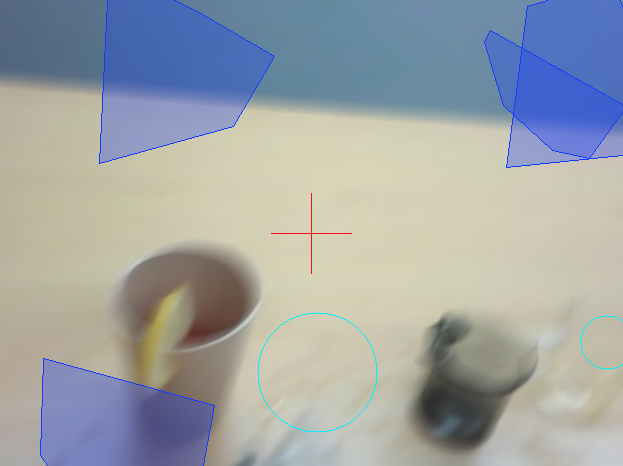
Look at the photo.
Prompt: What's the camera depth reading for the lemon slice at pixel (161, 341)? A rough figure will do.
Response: 11 inches or so.

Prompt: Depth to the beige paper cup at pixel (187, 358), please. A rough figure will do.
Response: 12 inches, roughly.

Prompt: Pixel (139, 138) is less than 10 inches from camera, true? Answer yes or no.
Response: No.

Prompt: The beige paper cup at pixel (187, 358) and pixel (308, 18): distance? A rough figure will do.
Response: Somewhere around 60 inches.

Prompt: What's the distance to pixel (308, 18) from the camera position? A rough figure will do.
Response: Pixel (308, 18) sits about 67 inches away.

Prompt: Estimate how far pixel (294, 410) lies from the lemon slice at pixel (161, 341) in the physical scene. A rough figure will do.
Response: Roughly 5 inches in a straight line.

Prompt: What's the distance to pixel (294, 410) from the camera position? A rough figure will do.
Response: It's 15 inches away.

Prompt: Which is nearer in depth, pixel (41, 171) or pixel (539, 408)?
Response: Pixel (539, 408) is in front.

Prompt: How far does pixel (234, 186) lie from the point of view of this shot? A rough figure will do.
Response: I'd say 23 inches.

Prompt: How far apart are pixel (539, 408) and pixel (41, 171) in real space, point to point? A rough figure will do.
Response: I get 17 inches.

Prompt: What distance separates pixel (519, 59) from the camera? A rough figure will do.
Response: It's roughly 76 inches from the lens.

